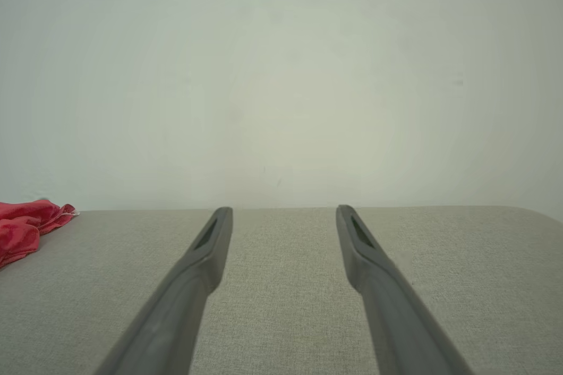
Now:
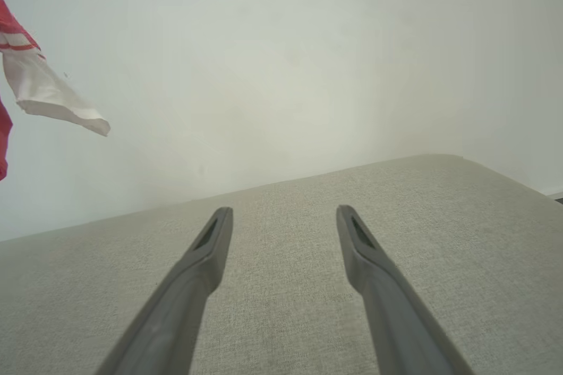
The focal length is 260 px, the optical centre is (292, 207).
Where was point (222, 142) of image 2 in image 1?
[307, 159]
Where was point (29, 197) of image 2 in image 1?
[132, 176]
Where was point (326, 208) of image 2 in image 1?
[411, 245]
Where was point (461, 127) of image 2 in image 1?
[551, 184]
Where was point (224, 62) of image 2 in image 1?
[326, 89]
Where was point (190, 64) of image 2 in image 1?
[296, 87]
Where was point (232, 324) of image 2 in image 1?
[329, 336]
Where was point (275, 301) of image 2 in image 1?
[368, 325]
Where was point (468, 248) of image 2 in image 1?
[560, 317]
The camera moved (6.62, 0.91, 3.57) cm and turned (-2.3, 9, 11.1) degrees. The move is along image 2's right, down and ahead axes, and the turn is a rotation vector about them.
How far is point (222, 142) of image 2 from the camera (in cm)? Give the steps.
In image 1: (307, 159)
Lens distortion: small
With the camera's turn undone = (307, 159) rotated by (2.3, -9, -11.1) degrees = (256, 150)
Disparity in x = 256 − 222 = 34 px
Pixels from centre = 256 − 292 = -36 px
Depth = (focal length × move right − pixels from centre × move ahead) ÷ disparity = (260 × 6.62 − (-36) × 3.57) ÷ 34 = (1721.2 − (-128.52)) ÷ 34 = 1849.72 ÷ 34 = 54.4 cm
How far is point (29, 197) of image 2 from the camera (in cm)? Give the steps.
In image 1: (132, 176)
Lens distortion: too large to triangulate
Estimated depth ≈ 56.9 cm
